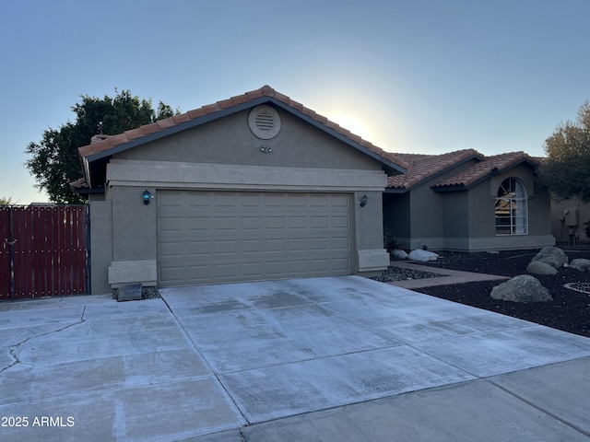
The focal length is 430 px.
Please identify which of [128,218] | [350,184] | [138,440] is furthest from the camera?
[350,184]

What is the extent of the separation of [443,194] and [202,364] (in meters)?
16.7

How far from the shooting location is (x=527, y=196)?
1997cm

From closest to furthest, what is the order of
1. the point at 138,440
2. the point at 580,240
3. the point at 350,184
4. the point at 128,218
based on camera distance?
1. the point at 138,440
2. the point at 128,218
3. the point at 350,184
4. the point at 580,240

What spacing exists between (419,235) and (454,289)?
349 inches

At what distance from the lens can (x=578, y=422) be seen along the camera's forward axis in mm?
3854

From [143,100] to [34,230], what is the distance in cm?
2477

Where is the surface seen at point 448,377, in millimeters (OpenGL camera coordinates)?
(1748, -1779, -4918)

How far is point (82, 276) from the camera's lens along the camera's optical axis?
9680 mm

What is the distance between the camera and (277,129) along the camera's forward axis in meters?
11.1

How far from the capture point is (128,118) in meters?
29.0

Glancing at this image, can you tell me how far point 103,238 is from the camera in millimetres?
9703

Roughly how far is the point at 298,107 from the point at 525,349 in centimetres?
755

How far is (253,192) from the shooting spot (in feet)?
36.4

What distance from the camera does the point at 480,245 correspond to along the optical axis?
1866 centimetres

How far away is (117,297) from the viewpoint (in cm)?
927

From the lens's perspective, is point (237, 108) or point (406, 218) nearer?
point (237, 108)

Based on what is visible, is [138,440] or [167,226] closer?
[138,440]

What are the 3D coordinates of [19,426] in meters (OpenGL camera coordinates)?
(-2.43, -1.82, -3.81)

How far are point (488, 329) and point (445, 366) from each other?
206 cm

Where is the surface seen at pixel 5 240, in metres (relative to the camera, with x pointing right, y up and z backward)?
(-6.13, -0.42, -9.13)

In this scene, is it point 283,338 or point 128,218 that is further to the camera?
point 128,218

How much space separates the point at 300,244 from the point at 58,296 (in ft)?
19.1
